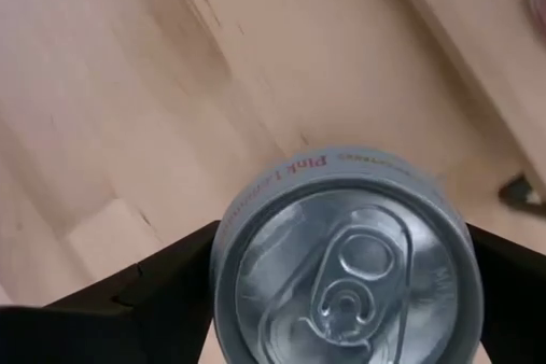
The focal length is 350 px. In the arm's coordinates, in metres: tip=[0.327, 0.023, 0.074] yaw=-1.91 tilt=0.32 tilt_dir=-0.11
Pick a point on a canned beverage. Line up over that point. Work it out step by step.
Canned beverage: pixel (344, 266)
Spot straight below the gripper: (340, 231)
Error right in the image ≈ 0.000 m
Error up in the image ≈ -0.002 m
Image right, in the arm's axes = (cos(yaw), sin(yaw)) = (cos(-1.91), sin(-1.91)) = (-0.333, -0.943)
Image up, in the arm's axes = (-sin(yaw), cos(yaw)) = (0.943, -0.333)
Move = error right · image right + error up · image up = 0.000 · (-0.333, -0.943) + (-0.002) · (0.943, -0.333) = (-0.002, 0.001) m
Target = tip + move = (0.327, 0.023) + (-0.002, 0.001) = (0.325, 0.024) m
Distance to move = √((-0.002)² + 0.001²) = 0.002 m
Lined up before moving (within 0.02 m)? 0.002 < 0.02, so yes
